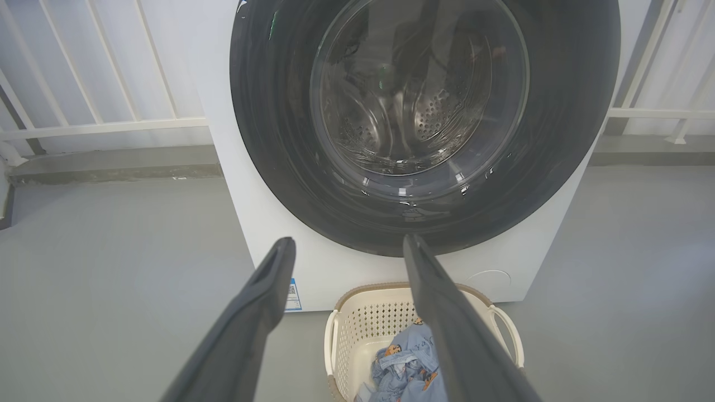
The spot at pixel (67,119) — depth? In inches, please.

43.8

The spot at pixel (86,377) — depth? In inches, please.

19.1

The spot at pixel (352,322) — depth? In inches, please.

20.3

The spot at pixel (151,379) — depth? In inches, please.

19.2

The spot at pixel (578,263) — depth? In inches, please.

27.8

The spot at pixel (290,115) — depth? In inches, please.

14.4

